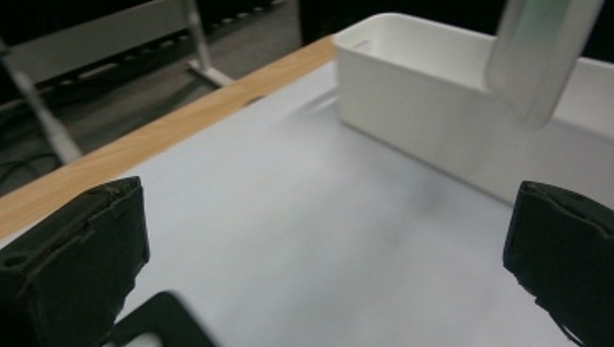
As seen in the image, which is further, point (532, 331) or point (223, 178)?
point (223, 178)

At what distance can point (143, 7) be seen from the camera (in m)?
1.547

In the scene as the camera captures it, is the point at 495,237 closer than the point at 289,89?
Yes

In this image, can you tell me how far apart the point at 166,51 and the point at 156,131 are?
74.60 inches

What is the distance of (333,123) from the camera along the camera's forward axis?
41.7 cm

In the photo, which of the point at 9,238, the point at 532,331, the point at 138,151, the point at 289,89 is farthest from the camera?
the point at 289,89

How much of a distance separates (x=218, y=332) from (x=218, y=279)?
0.140 ft

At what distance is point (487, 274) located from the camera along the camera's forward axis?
0.269 m

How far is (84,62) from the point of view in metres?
1.495

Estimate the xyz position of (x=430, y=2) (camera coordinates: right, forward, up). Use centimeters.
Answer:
(34.2, 103.3, 47.6)

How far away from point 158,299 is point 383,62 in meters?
0.263

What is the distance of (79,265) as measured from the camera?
0.063 meters

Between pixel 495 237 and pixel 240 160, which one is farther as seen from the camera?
pixel 240 160

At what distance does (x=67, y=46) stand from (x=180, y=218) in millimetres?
1494

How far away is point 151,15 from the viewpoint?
1592 mm

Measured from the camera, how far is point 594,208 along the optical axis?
0.077m

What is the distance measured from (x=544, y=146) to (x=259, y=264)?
0.224 metres

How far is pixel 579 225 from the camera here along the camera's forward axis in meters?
0.074

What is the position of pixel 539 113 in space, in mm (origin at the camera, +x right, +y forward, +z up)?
(102, 164, 26)

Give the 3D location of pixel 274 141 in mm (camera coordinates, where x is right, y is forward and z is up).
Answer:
(-36, 397, 35)

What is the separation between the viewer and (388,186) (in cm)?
33.9

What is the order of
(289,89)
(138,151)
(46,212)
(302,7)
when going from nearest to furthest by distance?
(46,212) < (138,151) < (289,89) < (302,7)

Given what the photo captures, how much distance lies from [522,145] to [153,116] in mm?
1624
